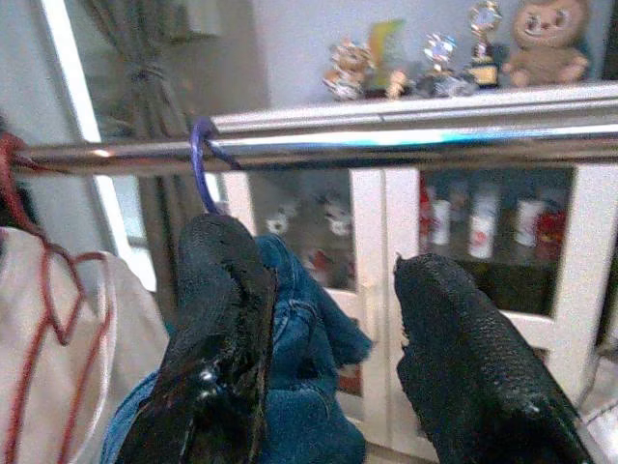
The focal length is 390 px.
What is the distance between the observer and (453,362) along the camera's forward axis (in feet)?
0.229

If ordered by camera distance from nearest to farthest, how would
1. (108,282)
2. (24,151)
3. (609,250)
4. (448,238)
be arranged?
(24,151) < (108,282) < (609,250) < (448,238)

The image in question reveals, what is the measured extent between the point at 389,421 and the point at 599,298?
520mm

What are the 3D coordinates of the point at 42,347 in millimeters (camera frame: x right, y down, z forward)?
(-183, 81, 269)

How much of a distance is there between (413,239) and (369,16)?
62.5cm

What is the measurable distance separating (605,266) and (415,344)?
742mm

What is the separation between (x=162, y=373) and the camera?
6.1 centimetres

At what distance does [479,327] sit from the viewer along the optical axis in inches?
2.62

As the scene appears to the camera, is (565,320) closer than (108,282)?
No

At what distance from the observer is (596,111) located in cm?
13.9

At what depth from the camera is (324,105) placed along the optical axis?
2.505ft

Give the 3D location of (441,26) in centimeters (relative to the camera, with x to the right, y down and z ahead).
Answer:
(32.6, -49.6, 95.0)

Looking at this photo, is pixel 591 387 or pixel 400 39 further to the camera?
pixel 400 39

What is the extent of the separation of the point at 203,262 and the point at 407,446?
1.023 meters

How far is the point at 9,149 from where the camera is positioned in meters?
0.236

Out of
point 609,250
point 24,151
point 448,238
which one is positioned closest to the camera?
point 24,151

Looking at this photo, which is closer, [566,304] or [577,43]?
[566,304]

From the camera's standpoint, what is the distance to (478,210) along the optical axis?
81.6cm

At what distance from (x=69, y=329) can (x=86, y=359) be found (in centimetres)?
3.1

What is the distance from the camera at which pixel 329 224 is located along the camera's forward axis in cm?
92.1

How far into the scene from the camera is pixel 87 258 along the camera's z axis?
33.8 cm

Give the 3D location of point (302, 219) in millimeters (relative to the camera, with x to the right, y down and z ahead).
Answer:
(-15, -23, 969)

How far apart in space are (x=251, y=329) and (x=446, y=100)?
70.9 cm
